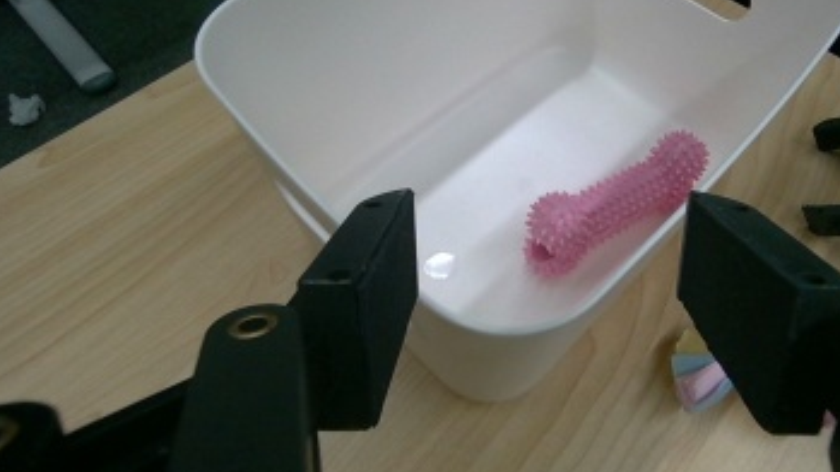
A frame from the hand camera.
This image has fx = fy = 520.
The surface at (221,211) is 0 millimetres above the table.
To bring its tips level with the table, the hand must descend 188 millimetres.
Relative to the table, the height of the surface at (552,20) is 34 millimetres.
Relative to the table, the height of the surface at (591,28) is 33 millimetres.
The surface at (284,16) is 131 millimetres above the table.
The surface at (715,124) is 33 millimetres above the table.
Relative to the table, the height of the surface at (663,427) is 0 millimetres.
